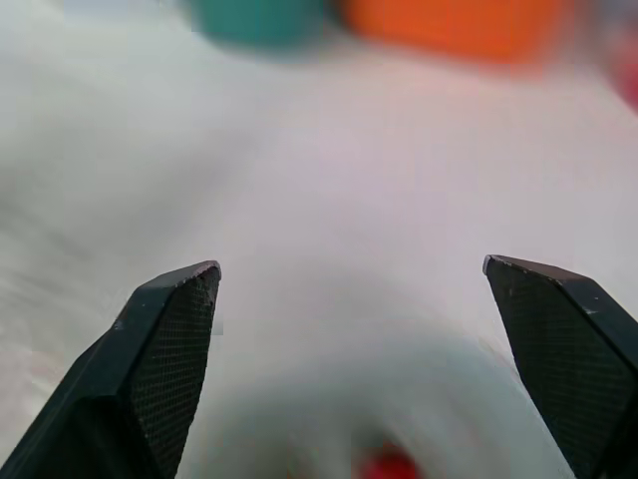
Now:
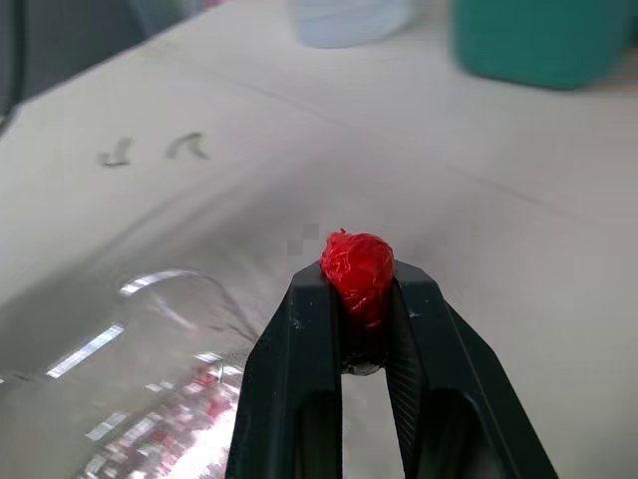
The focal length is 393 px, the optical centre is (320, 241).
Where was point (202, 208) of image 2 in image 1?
out of view
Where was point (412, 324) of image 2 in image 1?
on the gripper
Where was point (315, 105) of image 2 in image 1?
[73, 75]
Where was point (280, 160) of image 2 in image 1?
[32, 129]
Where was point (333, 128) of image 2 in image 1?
[90, 97]
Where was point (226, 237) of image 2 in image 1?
out of view
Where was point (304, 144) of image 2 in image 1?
[59, 113]
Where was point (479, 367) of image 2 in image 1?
on the gripper
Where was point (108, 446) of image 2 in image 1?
out of view
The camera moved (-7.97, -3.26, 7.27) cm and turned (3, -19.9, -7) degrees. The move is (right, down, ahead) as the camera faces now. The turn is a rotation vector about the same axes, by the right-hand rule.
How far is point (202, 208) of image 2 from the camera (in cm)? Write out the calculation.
In image 1: out of view, so can't triangulate
Depth ≈ 34.2 cm
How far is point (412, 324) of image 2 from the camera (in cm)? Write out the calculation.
In image 1: it moves with the camera, so can't triangulate
Depth ≈ 6.6 cm
